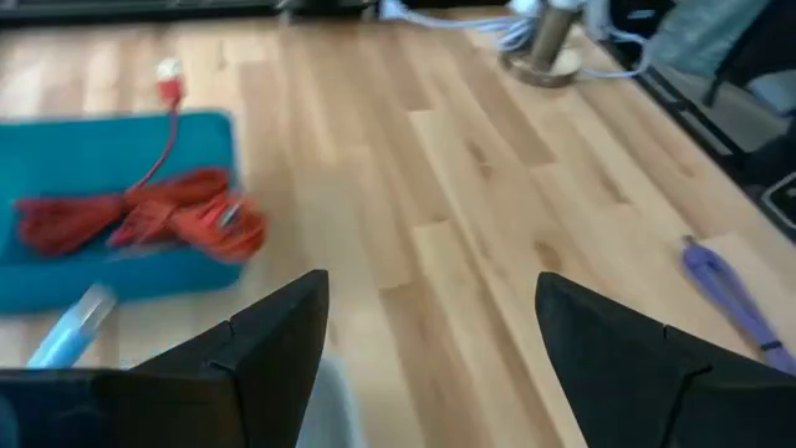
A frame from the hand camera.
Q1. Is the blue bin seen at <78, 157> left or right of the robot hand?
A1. Left

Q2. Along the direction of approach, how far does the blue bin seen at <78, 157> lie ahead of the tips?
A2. Roughly 210 mm

